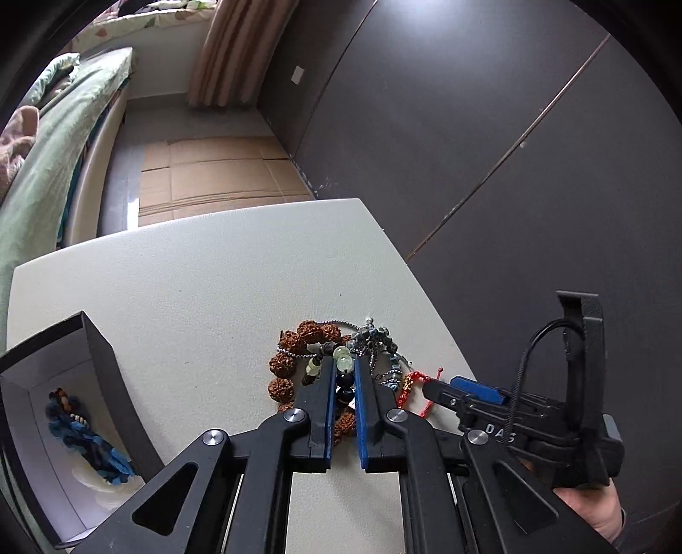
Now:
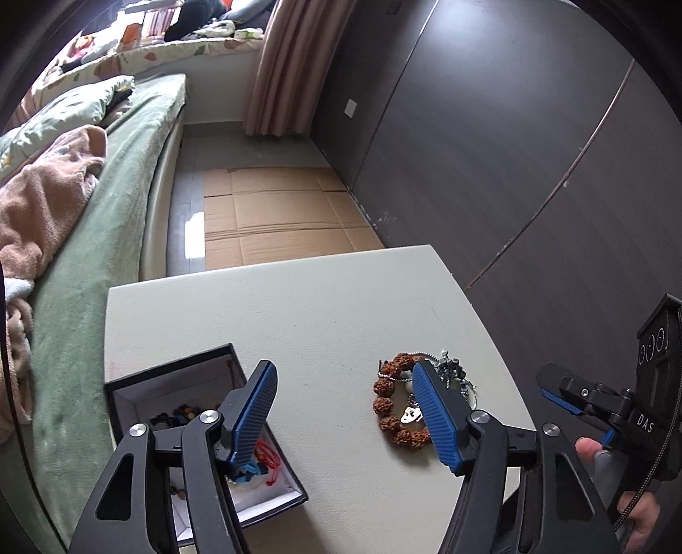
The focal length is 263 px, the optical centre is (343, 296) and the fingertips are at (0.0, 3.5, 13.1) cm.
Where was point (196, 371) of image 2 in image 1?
[60, 349]
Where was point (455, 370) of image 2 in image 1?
[382, 343]
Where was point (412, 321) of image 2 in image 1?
[327, 281]
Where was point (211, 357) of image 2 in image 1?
[66, 332]
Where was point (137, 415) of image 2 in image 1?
[31, 406]
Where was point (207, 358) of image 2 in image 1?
[62, 333]
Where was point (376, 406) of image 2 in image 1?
[270, 389]
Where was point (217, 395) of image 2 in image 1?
[86, 379]
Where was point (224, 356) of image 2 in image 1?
[79, 330]
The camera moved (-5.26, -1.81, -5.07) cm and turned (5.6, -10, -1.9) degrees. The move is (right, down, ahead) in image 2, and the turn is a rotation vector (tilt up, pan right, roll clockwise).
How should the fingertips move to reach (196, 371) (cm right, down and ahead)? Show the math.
In image 1: (60, 349)
Lens distortion: too large to triangulate
Estimated depth: about 16.2 cm
Right of the camera: about -10.5 cm
Down from the camera: about 5.4 cm
From the fingertips = (right, down, depth) - fingertips = (-10.5, 5.4, 16.2) - (0.0, 3.5, 13.1) = (-10.5, 1.9, 3.1) cm
Between the fingers? no
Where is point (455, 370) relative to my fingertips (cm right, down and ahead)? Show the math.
In image 1: (382, 343)
Lens distortion: too large to triangulate
Estimated depth: about 25.9 cm
Right of the camera: about 12.2 cm
Down from the camera: about 8.1 cm
From the fingertips = (right, down, depth) - fingertips = (12.2, 8.1, 25.9) - (0.0, 3.5, 13.1) = (12.2, 4.6, 12.8) cm
Between the fingers? no
